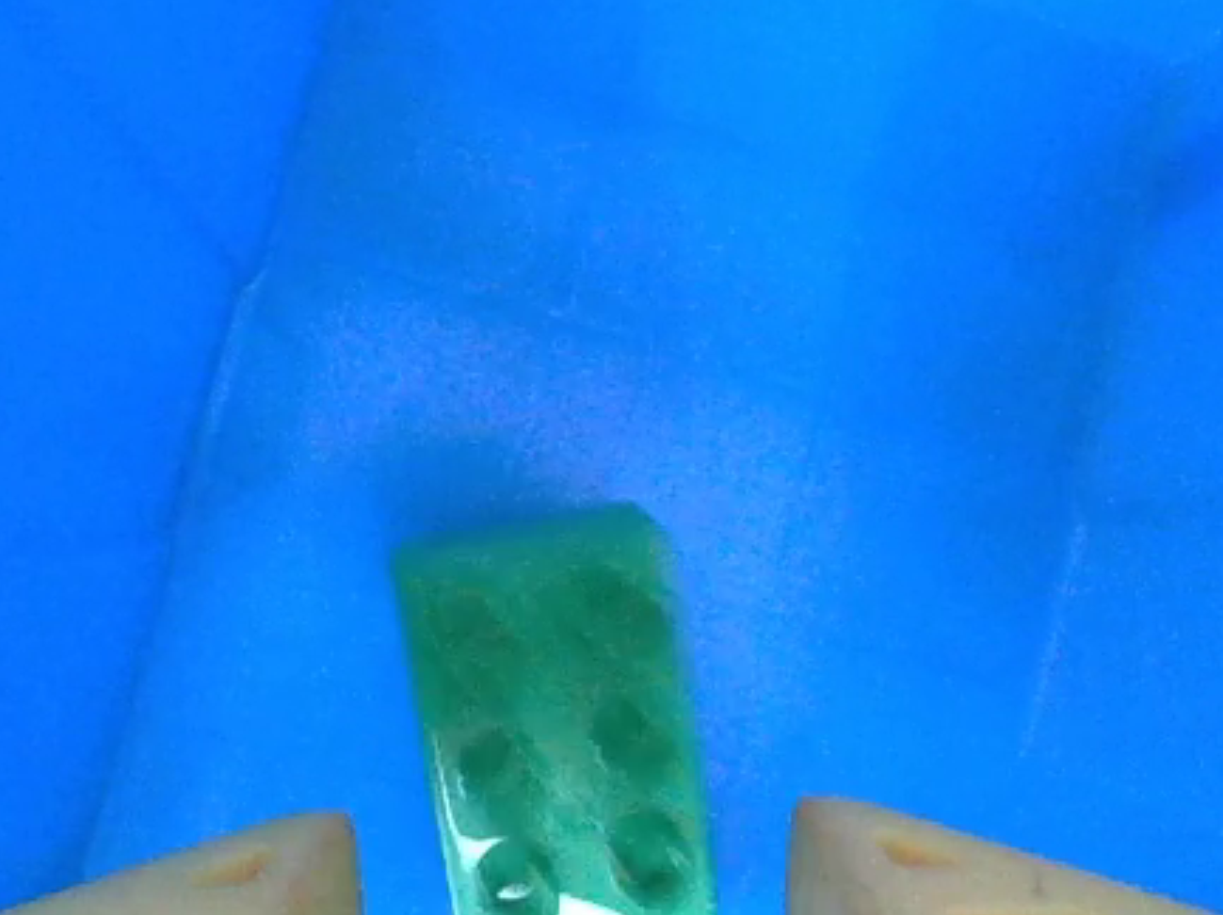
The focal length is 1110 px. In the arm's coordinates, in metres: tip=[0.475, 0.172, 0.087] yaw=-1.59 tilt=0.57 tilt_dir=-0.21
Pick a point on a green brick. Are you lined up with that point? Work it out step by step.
Green brick: at (543, 631)
Spot straight below the gripper: (539, 785)
Gap right in the image ≈ 0.001 m
Gap up in the image ≈ 0.018 m
Image right, in the arm's axes = (cos(yaw), sin(yaw)) = (cos(-1.59), sin(-1.59)) = (-0.019, -1.000)
Image up, in the arm's axes = (-sin(yaw), cos(yaw)) = (1.000, -0.019)
Move = gap right × image right + gap up × image up = 0.001 × (-0.019, -1.000) + 0.018 × (1.000, -0.019) = (0.018, -0.001) m
New position = tip + move = (0.475, 0.172) + (0.018, -0.001) = (0.493, 0.171) m
Length of the move = √(0.018² + (-0.001)²) = 0.018 m
Lined up (within 0.02 m)? 0.018 < 0.02, so yes
